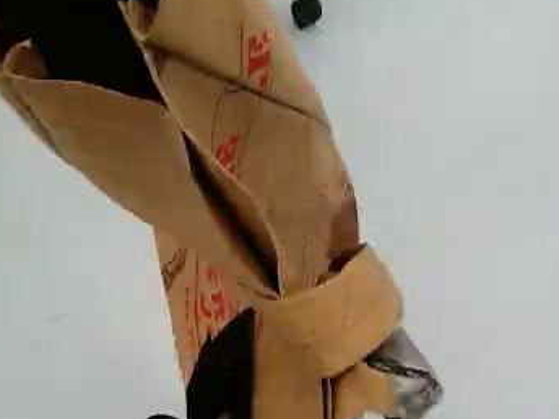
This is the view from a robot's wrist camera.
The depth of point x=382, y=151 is 100.0 cm.
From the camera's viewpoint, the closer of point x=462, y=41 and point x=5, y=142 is point x=5, y=142.
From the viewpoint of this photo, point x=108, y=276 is 86.5 cm away.
